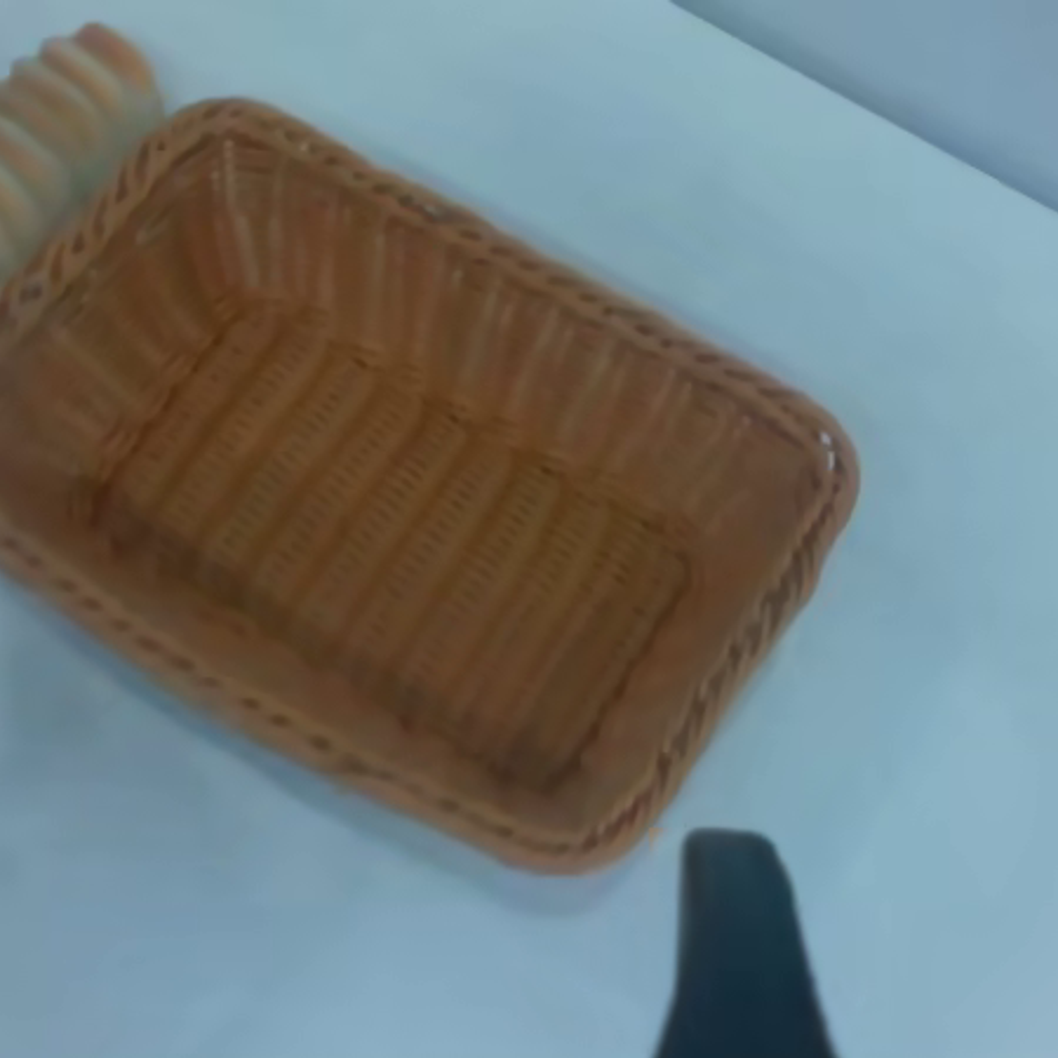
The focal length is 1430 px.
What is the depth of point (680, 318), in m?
0.62
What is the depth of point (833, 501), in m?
0.49
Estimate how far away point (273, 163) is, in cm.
54.7
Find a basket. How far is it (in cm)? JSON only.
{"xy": [429, 511], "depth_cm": 56.8}
